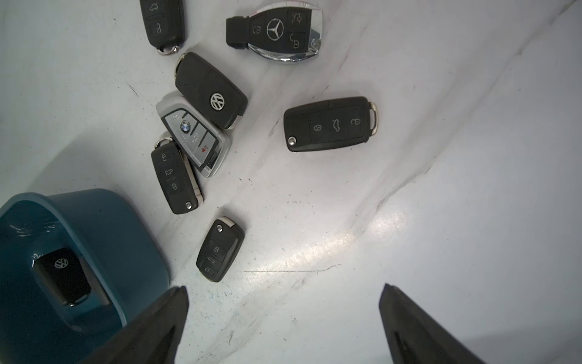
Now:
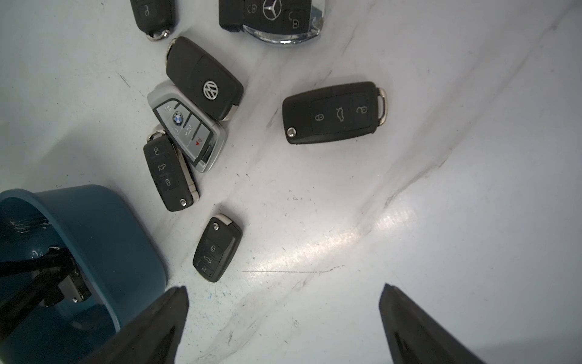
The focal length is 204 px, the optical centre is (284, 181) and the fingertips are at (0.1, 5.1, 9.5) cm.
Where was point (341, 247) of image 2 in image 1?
[337, 247]
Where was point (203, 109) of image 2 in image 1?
[210, 118]
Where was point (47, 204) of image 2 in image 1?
[59, 207]
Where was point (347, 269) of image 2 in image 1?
[343, 268]
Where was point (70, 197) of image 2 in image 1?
[80, 200]
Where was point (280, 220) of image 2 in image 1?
[280, 222]
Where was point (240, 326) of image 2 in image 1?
[240, 325]
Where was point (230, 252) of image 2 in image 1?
[233, 252]
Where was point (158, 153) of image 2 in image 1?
[165, 158]
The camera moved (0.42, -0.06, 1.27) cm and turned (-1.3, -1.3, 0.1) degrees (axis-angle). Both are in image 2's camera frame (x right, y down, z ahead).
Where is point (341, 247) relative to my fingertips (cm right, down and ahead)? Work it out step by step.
Match in image 1: (337, 247)
Lens distortion: small
With the camera's turn undone = (337, 247) rotated by (1.3, 1.3, -0.1) degrees = (342, 242)
Disparity in y = 242 - 247 = -5 px, too small to triangulate
Estimated depth ≈ 17.2 cm
Right of the camera ≈ 4.8 cm
Down from the camera ≈ 5.2 cm
Offset = (right, down, depth) - fingertips = (4.8, 5.2, 17.2) - (0.1, 5.1, 9.5) = (4.7, 0.1, 7.7) cm
Would the fingertips close on that exact spot? no
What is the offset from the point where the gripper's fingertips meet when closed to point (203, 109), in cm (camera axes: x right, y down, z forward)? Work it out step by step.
Match in image 1: (210, 118)
Lens distortion: small, but non-square pixels can throw off triangulation
Estimated depth ≈ 15.9 cm
Right of the camera ≈ -6.3 cm
Down from the camera ≈ -5.3 cm
Offset = (right, down, depth) - fingertips = (-6.3, -5.3, 15.9) - (0.1, 5.1, 9.5) = (-6.4, -10.4, 6.4) cm
Would the fingertips close on that exact spot? no
